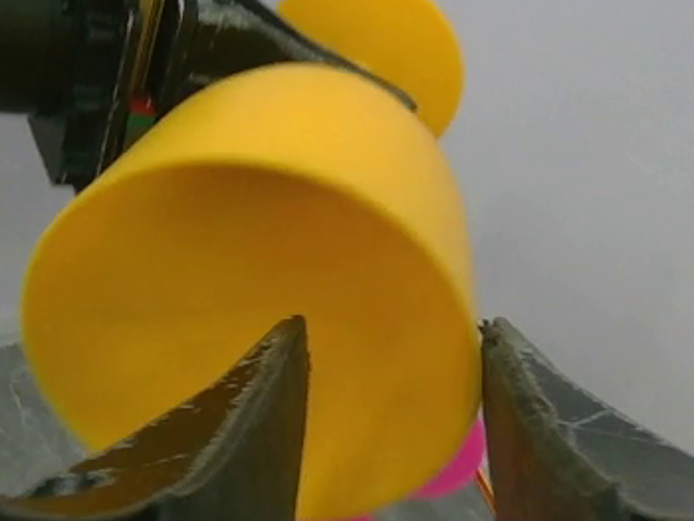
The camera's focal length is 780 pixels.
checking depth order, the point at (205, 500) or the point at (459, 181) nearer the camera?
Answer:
the point at (205, 500)
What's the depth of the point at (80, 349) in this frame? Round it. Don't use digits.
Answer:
six inches
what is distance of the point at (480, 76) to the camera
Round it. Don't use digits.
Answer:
twenty-four inches
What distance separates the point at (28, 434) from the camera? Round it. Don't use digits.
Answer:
twenty-three inches
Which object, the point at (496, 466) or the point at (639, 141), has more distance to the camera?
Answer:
the point at (639, 141)
